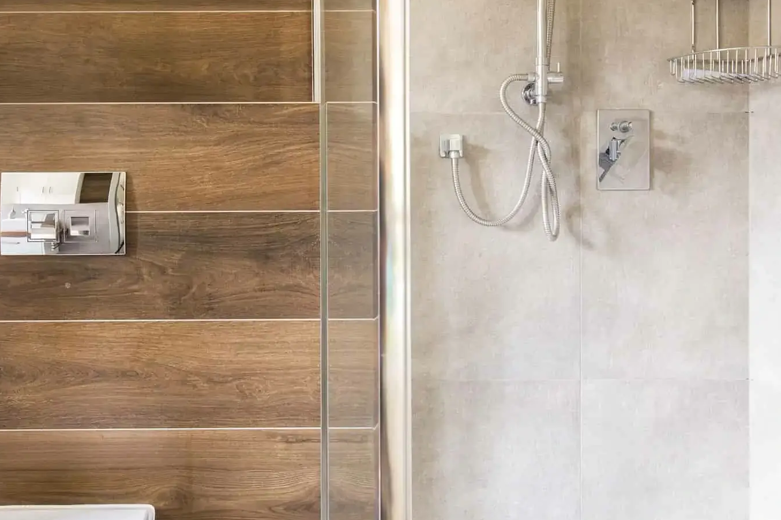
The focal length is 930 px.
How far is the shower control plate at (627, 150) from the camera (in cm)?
199.1
